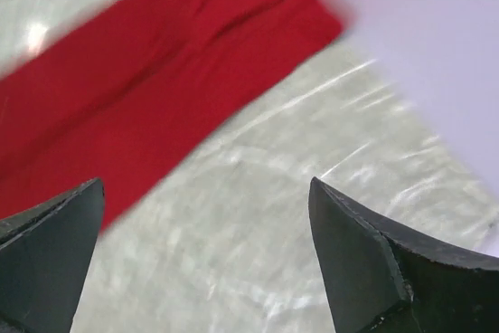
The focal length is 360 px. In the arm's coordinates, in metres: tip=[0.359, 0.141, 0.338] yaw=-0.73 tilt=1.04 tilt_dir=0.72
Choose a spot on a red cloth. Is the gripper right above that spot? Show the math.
Red cloth: pixel (120, 99)
Going straight down, the gripper lands at: (166, 194)
Error right in the image ~ -0.065 m
Error up in the image ~ 0.126 m
Image right, in the arm's axes = (cos(yaw), sin(yaw)) = (cos(-0.73), sin(-0.73)) = (0.745, -0.667)
Image up, in the arm's axes = (-sin(yaw), cos(yaw)) = (0.667, 0.745)
Move = error right * image right + error up * image up = -0.065 * (0.745, -0.667) + 0.126 * (0.667, 0.745) = (0.036, 0.137) m
Goal = tip + move = (0.359, 0.141) + (0.036, 0.137) = (0.395, 0.278) m
Distance to move = sqrt(0.036**2 + 0.137**2) = 0.142 m
Lined up (within 0.02 m)? 0.142 >= 0.02, so no
